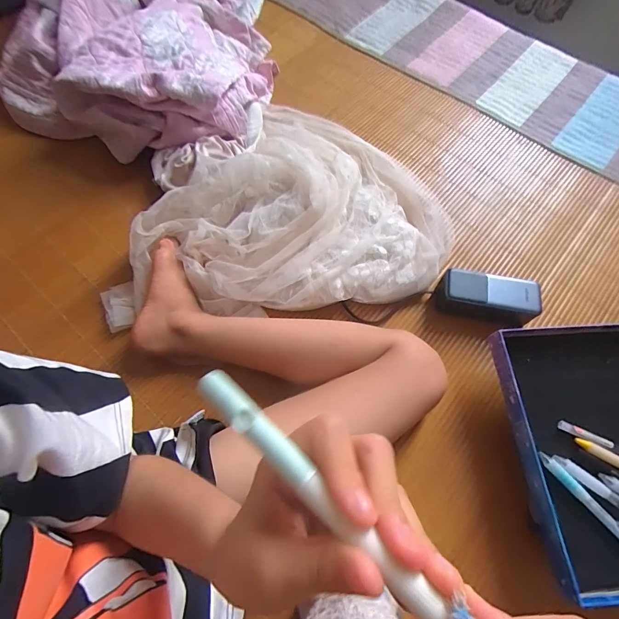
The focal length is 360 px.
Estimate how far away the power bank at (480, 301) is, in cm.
51.3
